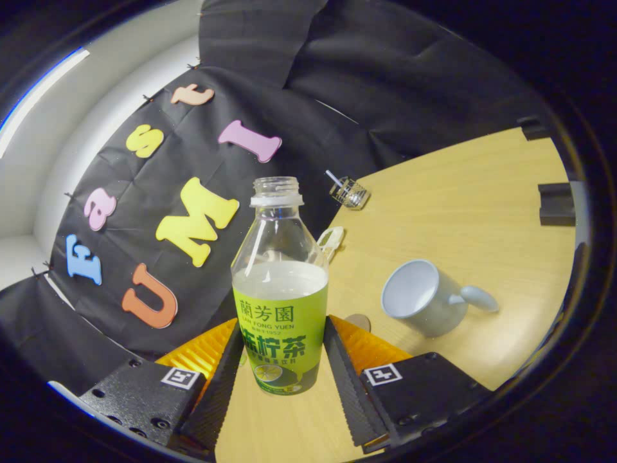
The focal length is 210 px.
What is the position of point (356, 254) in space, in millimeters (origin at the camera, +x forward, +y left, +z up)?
(524, -125, -68)

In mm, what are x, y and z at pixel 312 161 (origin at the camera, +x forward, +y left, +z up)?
(876, -26, 355)

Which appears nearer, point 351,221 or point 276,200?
point 276,200

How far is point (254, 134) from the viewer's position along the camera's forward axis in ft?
2.694

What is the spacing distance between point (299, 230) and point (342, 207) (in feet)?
2.439

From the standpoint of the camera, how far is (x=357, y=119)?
0.897 metres

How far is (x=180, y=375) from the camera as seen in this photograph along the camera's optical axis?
0.052 metres

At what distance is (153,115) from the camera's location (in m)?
0.702

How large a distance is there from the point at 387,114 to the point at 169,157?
42.07 inches

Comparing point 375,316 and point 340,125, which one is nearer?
point 375,316

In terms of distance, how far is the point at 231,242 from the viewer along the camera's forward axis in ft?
2.644

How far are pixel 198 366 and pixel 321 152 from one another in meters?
0.958

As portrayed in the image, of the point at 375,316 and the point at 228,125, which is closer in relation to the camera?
the point at 375,316

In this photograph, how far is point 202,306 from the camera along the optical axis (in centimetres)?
76.0

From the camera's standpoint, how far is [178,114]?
739mm

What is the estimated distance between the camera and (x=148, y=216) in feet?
2.379

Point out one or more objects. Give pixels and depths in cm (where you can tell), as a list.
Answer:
- wooden table (459, 211)
- pale blue cup (429, 299): 16.3 cm
- small brown round coaster (357, 320)
- straw (333, 179)

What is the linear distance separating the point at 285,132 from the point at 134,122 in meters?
0.881
